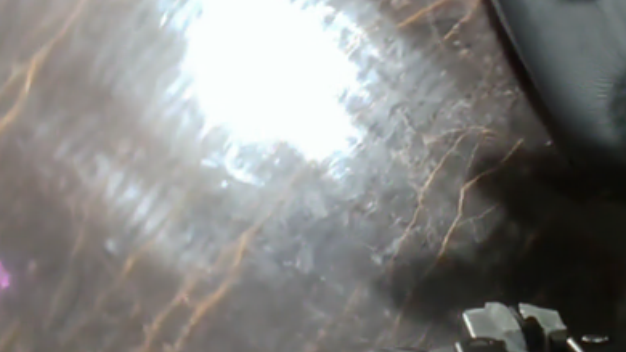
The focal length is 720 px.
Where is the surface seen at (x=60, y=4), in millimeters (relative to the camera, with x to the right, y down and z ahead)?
(-136, -93, 409)

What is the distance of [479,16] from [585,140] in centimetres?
11.7

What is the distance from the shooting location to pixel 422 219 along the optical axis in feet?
1.334

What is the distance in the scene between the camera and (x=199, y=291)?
1.366 feet

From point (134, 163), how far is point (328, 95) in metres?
0.113

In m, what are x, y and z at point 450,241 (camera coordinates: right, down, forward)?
(0.078, 0.037, 0.407)

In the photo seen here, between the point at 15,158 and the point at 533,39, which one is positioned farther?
the point at 15,158

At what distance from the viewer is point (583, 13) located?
0.292 metres

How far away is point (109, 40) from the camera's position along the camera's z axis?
0.409m

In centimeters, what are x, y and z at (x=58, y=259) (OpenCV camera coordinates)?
(-13.9, 4.6, 41.9)

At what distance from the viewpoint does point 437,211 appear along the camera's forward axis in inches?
15.97

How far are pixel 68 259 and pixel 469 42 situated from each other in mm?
253

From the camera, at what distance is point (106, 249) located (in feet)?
1.370

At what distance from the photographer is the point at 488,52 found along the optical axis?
0.396m

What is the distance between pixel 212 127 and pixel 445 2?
0.480 feet

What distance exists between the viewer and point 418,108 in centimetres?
40.1

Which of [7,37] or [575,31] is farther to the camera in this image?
[7,37]

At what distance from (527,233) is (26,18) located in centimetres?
30.0

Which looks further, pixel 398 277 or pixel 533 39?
pixel 398 277

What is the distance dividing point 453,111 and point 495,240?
77 mm

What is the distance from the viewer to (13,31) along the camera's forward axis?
412 mm
